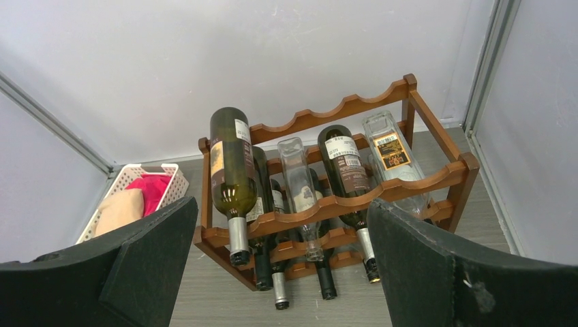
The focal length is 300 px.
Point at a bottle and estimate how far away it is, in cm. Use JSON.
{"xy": [234, 185], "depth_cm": 46.2}
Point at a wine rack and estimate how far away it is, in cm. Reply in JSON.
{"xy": [456, 175], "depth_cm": 41.9}
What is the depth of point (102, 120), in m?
0.899
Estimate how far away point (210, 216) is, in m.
0.505
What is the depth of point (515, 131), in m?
0.580
